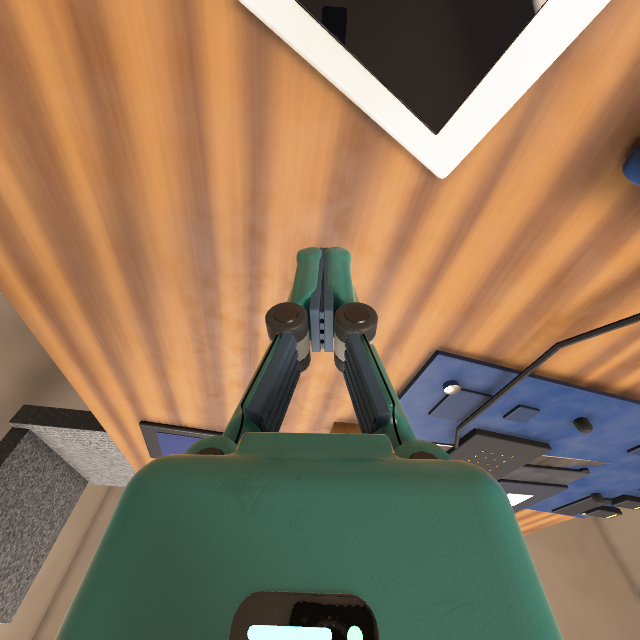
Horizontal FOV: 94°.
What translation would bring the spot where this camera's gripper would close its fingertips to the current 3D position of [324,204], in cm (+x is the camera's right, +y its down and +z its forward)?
(0.2, -6.6, 7.5)

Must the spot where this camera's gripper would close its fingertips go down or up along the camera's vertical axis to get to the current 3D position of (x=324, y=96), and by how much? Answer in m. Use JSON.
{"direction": "up", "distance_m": 0.111}

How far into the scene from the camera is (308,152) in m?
0.188

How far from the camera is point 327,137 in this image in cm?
18.2

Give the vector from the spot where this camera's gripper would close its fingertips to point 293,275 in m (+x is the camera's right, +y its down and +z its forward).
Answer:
(-0.024, -0.022, 0.117)

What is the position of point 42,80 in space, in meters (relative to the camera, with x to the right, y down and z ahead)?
(-0.157, -0.135, 0.167)

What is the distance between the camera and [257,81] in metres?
0.164

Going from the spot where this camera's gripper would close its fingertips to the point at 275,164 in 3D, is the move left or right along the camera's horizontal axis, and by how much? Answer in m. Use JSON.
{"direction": "left", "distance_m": 0.031}

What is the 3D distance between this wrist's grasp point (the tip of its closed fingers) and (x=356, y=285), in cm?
12.7

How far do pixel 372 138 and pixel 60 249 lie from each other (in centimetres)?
25.9

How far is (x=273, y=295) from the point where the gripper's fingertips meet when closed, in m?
0.140

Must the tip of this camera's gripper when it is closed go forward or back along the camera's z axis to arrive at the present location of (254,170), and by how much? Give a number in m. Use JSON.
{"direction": "forward", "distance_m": 0.061}

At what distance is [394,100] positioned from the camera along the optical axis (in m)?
0.162

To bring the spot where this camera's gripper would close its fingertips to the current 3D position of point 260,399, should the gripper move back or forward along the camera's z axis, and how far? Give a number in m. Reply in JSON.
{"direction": "back", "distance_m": 0.056}

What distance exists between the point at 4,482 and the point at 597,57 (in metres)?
1.353

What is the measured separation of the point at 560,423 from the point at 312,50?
0.472m

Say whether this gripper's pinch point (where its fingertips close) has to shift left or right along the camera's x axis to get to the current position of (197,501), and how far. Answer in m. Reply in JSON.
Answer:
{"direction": "left", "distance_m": 0.022}

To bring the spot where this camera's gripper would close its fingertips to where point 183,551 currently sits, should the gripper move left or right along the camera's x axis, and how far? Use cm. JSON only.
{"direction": "left", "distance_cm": 2.2}

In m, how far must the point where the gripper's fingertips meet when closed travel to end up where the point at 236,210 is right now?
0.120

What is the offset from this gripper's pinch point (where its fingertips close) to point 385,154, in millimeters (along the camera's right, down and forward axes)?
(40, -89, 52)
